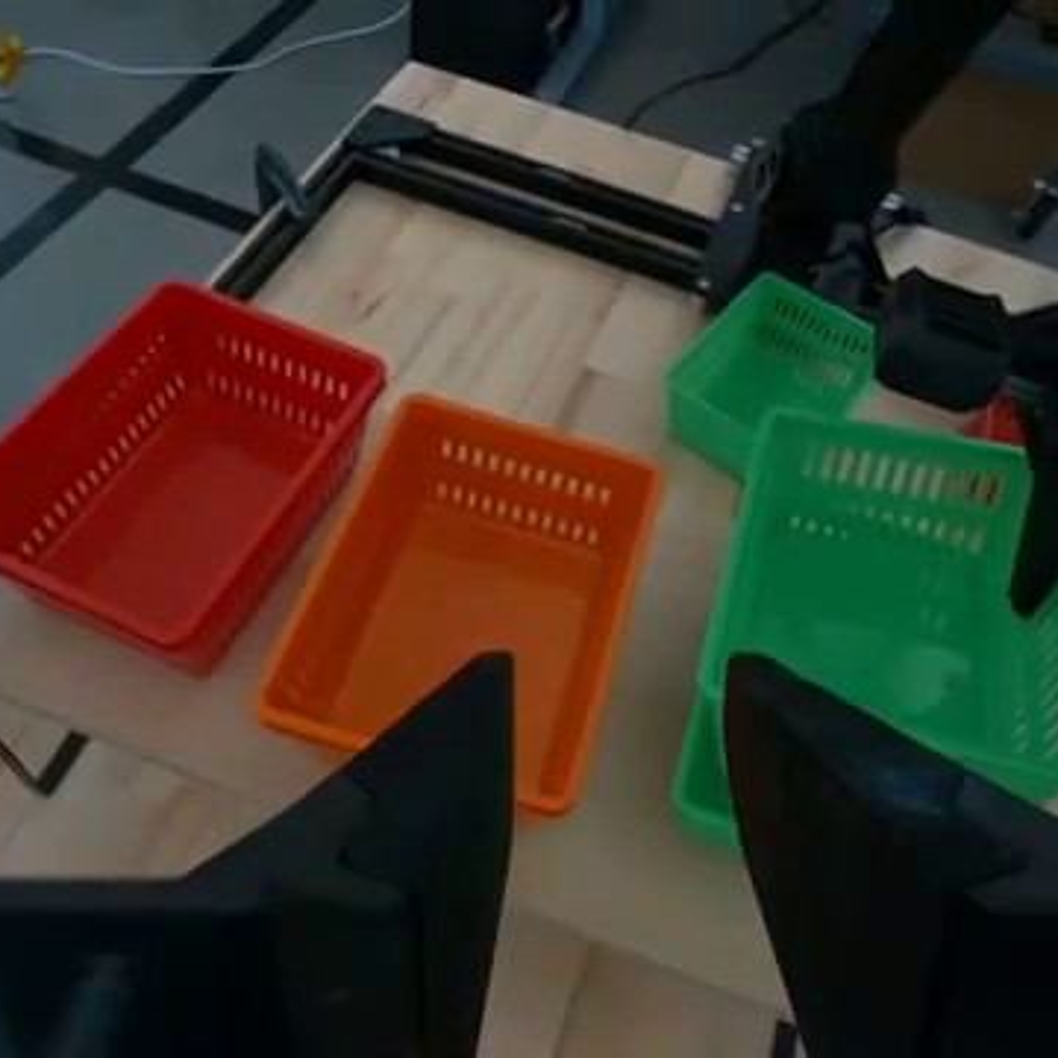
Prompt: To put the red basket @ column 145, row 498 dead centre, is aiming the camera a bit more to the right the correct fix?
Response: No.

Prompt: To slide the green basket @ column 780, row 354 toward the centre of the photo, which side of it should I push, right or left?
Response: Right.

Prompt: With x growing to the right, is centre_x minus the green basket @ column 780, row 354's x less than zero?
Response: Yes.

